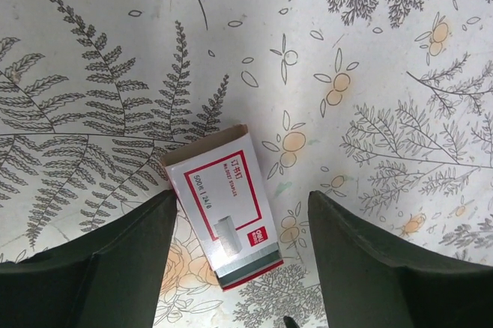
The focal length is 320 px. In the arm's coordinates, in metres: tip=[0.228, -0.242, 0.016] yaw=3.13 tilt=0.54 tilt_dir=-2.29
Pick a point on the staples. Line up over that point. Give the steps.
Staples: at (224, 205)
Where the gripper would land: (240, 194)
Error right in the picture ≈ -0.008 m
Error up in the picture ≈ -0.004 m
Picture right, in the arm's axes = (cos(yaw), sin(yaw)) = (cos(3.13), sin(3.13)) = (-1.000, 0.012)
Picture up, in the arm's axes = (-sin(yaw), cos(yaw)) = (-0.012, -1.000)
Move = error right · picture right + error up · picture up = -0.008 · (-1.000, 0.012) + (-0.004) · (-0.012, -1.000) = (0.008, 0.004) m
Goal = tip + move = (0.228, -0.242) + (0.008, 0.004) = (0.236, -0.238) m
Distance to move = √(0.008² + 0.004²) = 0.009 m
Lined up already (within 0.02 m)? 0.009 < 0.02, so yes
